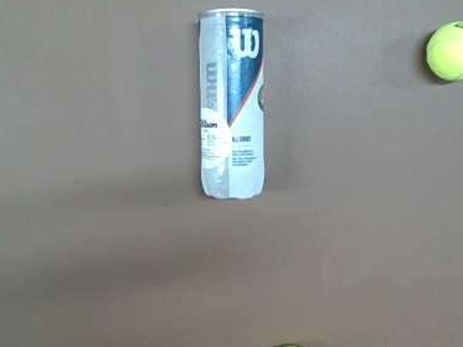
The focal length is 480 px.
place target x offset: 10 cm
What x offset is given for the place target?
The x offset given for the place target is 10 cm.
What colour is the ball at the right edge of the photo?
The ball is yellow-green.
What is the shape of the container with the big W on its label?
It is a cylinder.
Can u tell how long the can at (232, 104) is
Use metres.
0.205 meters.
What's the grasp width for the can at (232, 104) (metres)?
0.070 meters.
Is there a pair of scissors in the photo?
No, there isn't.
